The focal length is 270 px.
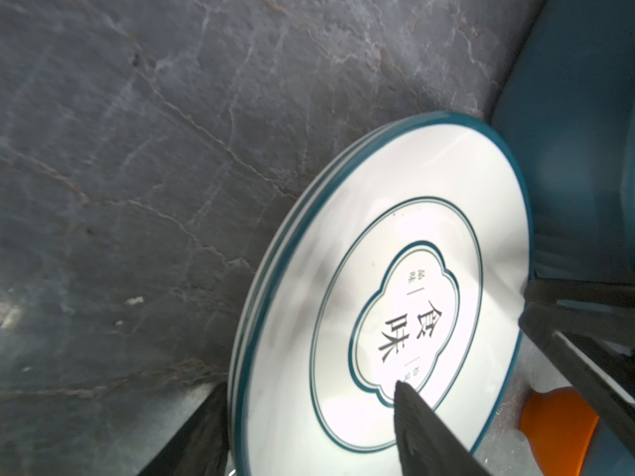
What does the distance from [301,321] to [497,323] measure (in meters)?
0.15

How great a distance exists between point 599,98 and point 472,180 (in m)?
0.06

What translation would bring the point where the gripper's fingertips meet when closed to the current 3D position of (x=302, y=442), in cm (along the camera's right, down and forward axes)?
(-0.5, 2.4, 1.1)

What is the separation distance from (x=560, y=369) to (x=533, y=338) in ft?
0.05

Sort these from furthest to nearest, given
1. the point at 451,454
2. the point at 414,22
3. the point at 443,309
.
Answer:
the point at 443,309, the point at 414,22, the point at 451,454

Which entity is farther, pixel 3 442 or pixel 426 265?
pixel 426 265

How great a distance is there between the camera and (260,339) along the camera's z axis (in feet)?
0.27

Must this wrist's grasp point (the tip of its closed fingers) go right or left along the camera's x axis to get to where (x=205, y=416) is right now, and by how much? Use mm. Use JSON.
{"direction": "left", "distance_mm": 30}

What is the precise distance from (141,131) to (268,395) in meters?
0.09

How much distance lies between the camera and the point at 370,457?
0.13 m

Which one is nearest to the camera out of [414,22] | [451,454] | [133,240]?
[451,454]

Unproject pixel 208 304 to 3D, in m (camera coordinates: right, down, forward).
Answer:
(-0.041, 0.023, 0.097)

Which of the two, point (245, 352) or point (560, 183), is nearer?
point (245, 352)

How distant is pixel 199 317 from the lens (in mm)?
96

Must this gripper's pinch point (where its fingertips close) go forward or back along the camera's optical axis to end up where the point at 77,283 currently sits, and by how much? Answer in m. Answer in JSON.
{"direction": "back", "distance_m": 0.017}

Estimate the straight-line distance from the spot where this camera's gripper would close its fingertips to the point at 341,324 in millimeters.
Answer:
29

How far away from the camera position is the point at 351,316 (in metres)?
0.12

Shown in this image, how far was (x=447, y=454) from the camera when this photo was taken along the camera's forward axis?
6.1cm

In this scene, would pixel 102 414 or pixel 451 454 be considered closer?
pixel 451 454

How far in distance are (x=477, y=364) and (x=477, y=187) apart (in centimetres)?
11.5

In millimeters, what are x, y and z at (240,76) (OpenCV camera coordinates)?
(-27, -52, 92)

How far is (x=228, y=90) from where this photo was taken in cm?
9.1

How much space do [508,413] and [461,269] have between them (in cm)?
23.9

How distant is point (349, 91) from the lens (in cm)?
11.6

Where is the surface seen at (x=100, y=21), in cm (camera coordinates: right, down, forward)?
(-5.9, -5.5, 7.2)

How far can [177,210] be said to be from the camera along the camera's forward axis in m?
0.09

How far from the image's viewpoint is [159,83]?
0.08 m
